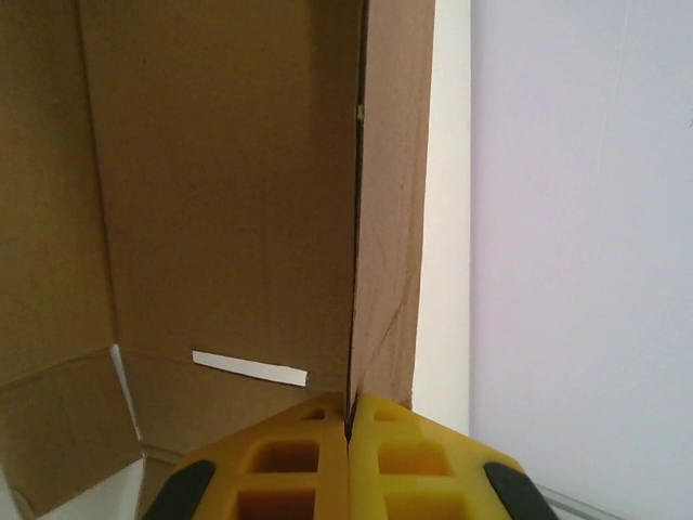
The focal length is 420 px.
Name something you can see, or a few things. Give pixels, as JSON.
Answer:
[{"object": "small white strip", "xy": [250, 369]}]

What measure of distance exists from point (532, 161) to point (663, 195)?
0.112 metres

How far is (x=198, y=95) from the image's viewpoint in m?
0.117

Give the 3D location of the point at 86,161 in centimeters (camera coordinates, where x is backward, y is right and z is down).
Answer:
(-12.7, -8.0, -3.0)

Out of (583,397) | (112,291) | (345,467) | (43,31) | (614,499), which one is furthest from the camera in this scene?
(614,499)

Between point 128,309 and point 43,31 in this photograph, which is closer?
point 43,31

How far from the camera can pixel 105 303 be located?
0.139 meters

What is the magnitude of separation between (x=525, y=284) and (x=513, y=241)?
0.054 m

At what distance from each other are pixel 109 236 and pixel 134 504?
0.102 m

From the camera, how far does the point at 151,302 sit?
0.138 metres

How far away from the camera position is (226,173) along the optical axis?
0.121 meters

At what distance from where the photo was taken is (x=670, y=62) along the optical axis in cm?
31.8

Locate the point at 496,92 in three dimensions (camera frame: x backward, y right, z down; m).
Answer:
(-0.401, 0.141, -0.159)

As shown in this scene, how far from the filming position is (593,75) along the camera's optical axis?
0.349 meters

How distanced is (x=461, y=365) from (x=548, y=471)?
22.2 centimetres

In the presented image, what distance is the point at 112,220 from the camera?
13.3cm

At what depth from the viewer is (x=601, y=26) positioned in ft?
1.086

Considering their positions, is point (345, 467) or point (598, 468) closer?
point (345, 467)
